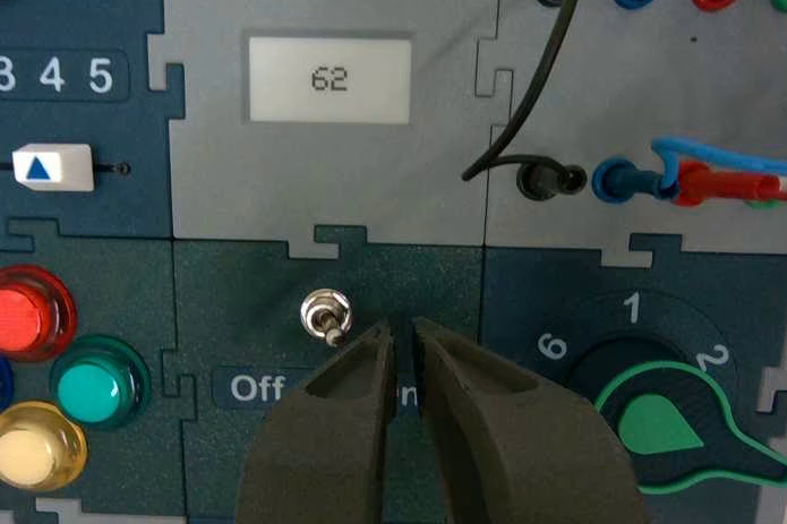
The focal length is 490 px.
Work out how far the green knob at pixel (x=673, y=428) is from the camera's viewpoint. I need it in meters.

0.141m

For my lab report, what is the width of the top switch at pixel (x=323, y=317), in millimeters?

17mm

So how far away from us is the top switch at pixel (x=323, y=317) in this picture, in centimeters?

15.9cm

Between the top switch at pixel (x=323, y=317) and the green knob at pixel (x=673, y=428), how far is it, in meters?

0.109m

